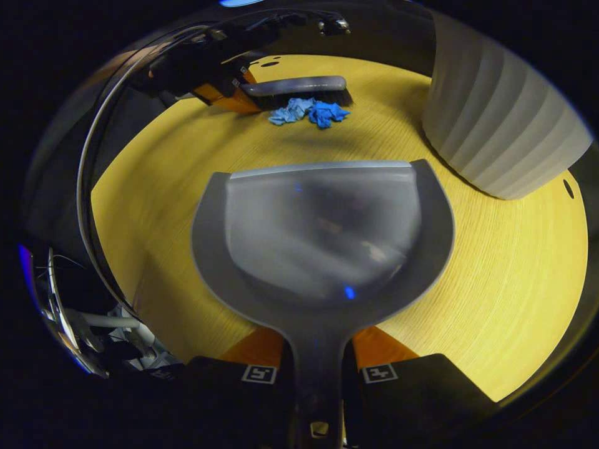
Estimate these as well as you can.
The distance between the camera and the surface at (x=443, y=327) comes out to 0.135 m.
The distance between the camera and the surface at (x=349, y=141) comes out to 0.235 m.
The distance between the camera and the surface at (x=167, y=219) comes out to 0.249 m.
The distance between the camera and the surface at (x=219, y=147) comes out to 0.279 m.
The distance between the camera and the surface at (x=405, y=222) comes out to 0.162 m.
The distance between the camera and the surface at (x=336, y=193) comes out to 0.184 m.
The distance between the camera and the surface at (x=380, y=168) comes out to 0.176 m.
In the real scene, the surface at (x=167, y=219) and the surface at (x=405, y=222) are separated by 0.304 m, point to point.
